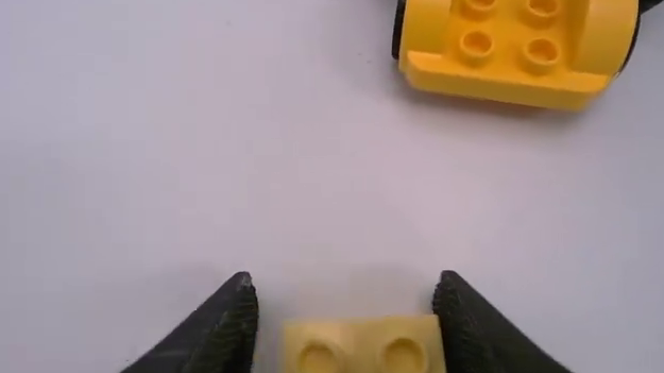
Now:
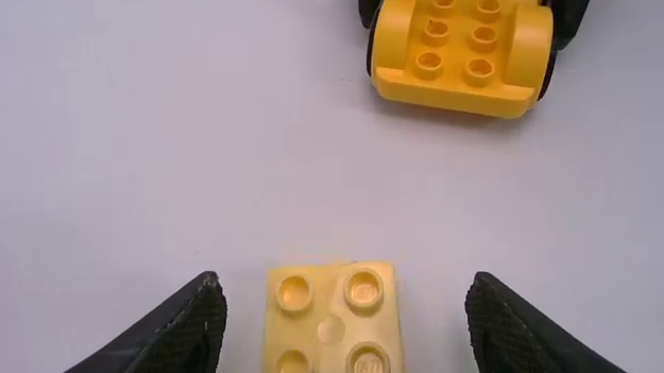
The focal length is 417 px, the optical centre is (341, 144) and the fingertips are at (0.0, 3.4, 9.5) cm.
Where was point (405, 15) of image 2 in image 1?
out of view
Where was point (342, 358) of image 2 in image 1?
out of view
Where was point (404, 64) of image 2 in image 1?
[443, 46]
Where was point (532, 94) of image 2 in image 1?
[606, 81]
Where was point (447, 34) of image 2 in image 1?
[495, 5]
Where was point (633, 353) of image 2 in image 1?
out of view
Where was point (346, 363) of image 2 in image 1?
out of view
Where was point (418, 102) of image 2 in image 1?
[459, 93]
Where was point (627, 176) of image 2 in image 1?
out of view
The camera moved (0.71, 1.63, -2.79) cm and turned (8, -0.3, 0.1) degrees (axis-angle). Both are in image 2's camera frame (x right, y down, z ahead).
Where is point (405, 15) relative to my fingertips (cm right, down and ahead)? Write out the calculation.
In image 1: out of view, so can't triangulate
Depth: about 13.8 cm
Right of the camera = (x - centre x) * depth / focal length = (405 - 341) * 13.8 / 417 = 2.1 cm
Down from the camera = (y - centre y) * depth / focal length = (15 - 144) * 13.8 / 417 = -4.3 cm
From the fingertips = (right, down, depth) - fingertips = (2.1, -4.3, 13.8) - (0.0, 3.4, 9.5) = (2.1, -7.7, 4.3) cm
Is that point where the fingertips would close? no
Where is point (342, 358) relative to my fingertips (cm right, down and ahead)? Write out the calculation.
In image 1: out of view, so can't triangulate
Depth: about 8.8 cm
Right of the camera = (x - centre x) * depth / focal length = (342 - 341) * 8.8 / 417 = 0.0 cm
Down from the camera = (y - centre y) * depth / focal length = (358 - 144) * 8.8 / 417 = 4.5 cm
From the fingertips = (right, down, depth) - fingertips = (0.0, 4.5, 8.8) - (0.0, 3.4, 9.5) = (0.0, 1.1, -0.7) cm
Is that point where the fingertips would close? yes
